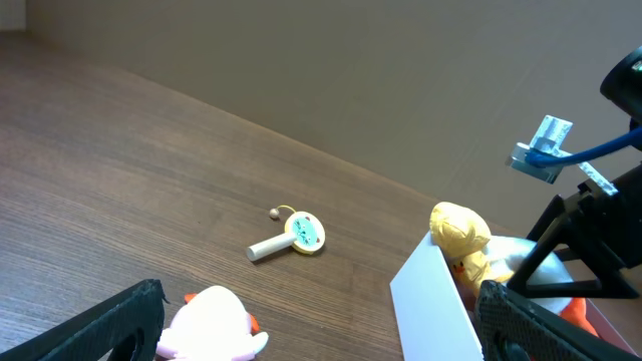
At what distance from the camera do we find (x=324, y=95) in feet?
1.877

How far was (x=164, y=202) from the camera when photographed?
0.346 m

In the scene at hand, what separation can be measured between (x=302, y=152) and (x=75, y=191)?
34.5cm

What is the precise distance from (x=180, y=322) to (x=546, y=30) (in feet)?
2.011

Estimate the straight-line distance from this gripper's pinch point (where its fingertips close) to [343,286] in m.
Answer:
0.265

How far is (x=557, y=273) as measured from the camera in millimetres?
261

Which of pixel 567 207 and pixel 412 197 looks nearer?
pixel 567 207

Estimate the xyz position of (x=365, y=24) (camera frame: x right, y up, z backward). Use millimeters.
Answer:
(68, 247, -512)

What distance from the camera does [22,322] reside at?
20.5cm

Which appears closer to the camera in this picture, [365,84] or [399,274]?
[399,274]

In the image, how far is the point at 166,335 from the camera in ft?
0.675

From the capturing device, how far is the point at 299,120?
1.963 ft

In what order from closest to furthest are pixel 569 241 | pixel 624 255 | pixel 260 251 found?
pixel 624 255 → pixel 569 241 → pixel 260 251

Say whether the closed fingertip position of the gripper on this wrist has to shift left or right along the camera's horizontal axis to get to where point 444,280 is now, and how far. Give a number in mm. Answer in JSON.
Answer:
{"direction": "right", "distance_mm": 108}

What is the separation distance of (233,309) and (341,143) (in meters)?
0.429

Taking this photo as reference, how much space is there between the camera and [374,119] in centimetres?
58.6

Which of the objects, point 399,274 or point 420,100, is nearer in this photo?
point 399,274

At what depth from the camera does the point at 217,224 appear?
1.148ft

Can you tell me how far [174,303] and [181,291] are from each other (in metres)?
0.012

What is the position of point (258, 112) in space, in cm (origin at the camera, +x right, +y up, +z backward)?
(-11.8, 12.5, -59.7)

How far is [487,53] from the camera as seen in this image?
0.518 m

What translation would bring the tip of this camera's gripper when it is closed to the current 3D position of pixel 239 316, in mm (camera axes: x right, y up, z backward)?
(-57, -61, -131)

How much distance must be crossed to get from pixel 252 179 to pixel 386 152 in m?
0.278

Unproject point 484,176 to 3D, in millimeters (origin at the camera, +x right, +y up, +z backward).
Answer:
(309, 8, -621)

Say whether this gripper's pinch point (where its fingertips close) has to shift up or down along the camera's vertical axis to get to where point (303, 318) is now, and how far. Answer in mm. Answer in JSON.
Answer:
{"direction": "down", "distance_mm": 90}

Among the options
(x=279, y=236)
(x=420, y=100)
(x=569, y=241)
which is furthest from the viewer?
(x=420, y=100)

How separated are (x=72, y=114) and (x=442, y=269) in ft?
1.537
